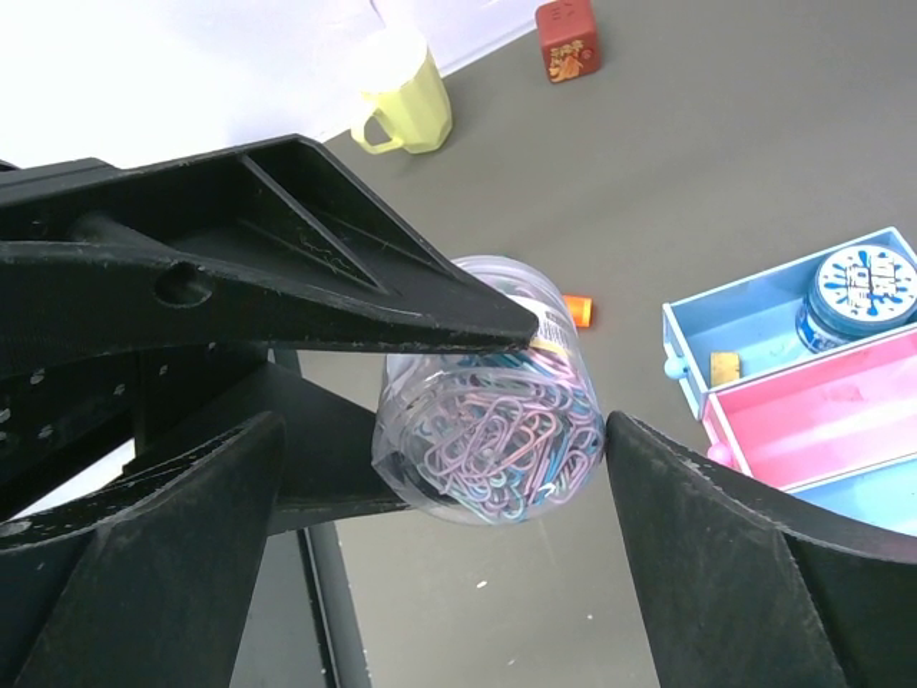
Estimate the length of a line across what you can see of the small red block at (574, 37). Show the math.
Actual size ≈ 5.6 cm
Endpoints: (540, 44), (596, 33)
Size in pixels = √((596 − 540)² + (44 − 33)²) = 57 px
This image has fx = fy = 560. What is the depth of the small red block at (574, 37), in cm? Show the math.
Depth = focal length × actual size / size in pixels = 560 × 5.6 / 57 = 55.0 cm
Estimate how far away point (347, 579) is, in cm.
51.1
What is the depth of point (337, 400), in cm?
18.1
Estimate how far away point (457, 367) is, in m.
0.13
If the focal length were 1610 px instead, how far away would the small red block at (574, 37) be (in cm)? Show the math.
Depth = focal length × actual size / size in pixels = 1610 × 5.6 / 57 = 158.2 cm
